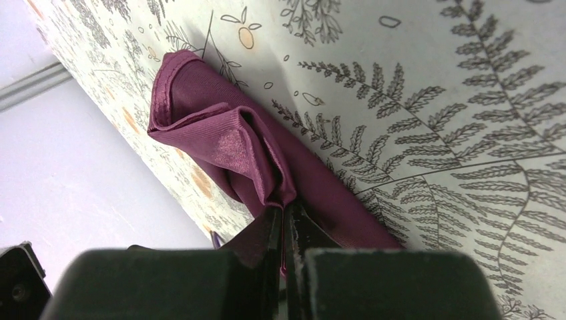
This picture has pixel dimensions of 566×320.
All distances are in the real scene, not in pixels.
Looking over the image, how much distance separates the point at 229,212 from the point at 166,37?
0.208 meters

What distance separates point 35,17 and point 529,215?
64.2cm

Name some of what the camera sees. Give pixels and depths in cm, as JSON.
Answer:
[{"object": "napkin", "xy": [227, 147], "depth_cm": 12.5}]

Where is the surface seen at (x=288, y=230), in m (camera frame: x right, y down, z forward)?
(0.001, 0.022, 0.093)

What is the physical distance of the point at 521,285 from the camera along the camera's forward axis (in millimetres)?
85

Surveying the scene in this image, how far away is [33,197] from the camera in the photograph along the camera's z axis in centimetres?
60.0

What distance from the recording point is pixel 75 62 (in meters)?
0.448

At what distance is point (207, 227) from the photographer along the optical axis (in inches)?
22.13

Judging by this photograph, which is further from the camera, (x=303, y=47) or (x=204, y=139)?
(x=204, y=139)

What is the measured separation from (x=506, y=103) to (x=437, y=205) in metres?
0.040

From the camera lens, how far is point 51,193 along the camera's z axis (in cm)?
61.5

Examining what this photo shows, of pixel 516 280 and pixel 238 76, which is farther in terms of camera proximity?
pixel 238 76

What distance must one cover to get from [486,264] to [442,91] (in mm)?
61

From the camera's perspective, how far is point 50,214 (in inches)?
24.01

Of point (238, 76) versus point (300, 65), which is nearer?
point (300, 65)

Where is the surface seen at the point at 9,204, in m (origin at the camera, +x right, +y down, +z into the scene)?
(-0.564, 0.084, 0.582)

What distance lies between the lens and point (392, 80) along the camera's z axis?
0.073 metres

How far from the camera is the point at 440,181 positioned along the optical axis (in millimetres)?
83
